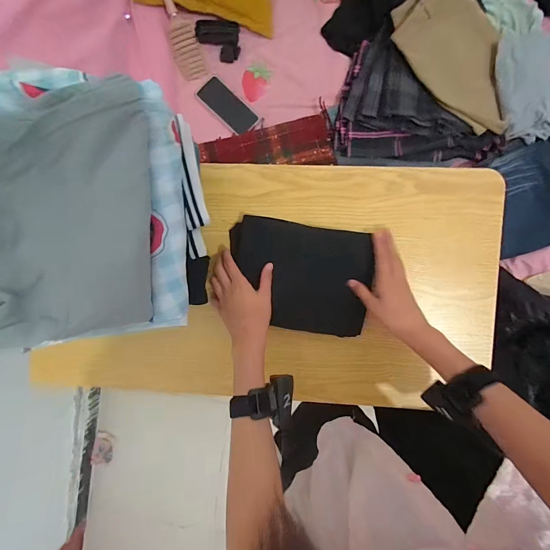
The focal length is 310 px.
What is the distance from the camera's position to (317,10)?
77.5cm

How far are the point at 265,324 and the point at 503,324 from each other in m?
0.60

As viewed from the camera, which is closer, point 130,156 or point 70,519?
point 130,156

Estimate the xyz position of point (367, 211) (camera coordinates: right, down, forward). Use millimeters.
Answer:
(153, -104, 510)

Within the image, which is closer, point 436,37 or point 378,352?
point 378,352

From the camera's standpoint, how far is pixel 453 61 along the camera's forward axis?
0.70 metres

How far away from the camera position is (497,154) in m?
0.75

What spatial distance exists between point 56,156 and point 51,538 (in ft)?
5.33

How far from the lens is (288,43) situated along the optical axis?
78.2 centimetres

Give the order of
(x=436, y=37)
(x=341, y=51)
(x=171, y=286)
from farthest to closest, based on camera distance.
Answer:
(x=341, y=51) > (x=436, y=37) > (x=171, y=286)

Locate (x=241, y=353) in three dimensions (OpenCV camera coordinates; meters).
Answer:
(-0.046, 0.109, 0.428)

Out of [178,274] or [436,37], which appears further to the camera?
[436,37]

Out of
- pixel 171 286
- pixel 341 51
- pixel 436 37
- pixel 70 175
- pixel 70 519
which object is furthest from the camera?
pixel 70 519

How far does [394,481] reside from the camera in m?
0.39

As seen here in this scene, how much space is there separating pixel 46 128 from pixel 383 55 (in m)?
0.74

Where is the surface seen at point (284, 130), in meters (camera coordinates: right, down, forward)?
(0.023, -0.346, 0.741)

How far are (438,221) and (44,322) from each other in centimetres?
54.8

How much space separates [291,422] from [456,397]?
40.9 centimetres

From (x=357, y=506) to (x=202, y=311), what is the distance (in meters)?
0.39

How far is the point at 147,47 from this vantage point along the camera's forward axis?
73.3 centimetres

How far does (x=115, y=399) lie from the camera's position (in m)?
1.44

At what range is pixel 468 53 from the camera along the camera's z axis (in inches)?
27.59

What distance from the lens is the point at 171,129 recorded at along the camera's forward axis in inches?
12.65
